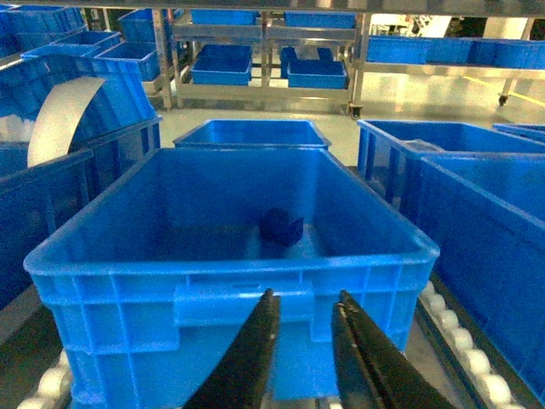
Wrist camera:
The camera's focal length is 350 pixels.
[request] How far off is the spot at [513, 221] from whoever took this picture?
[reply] Around 0.374 meters.
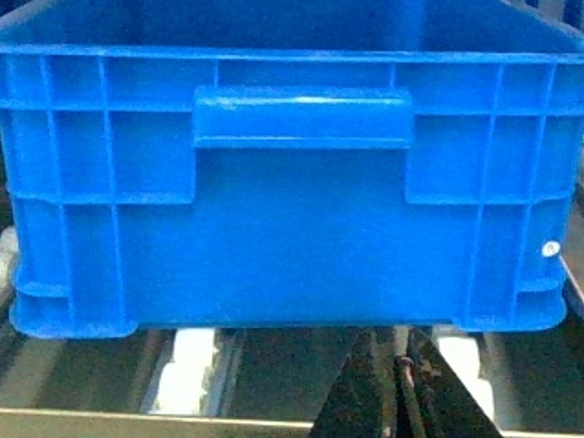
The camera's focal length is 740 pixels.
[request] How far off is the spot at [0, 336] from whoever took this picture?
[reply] Around 0.453 meters.
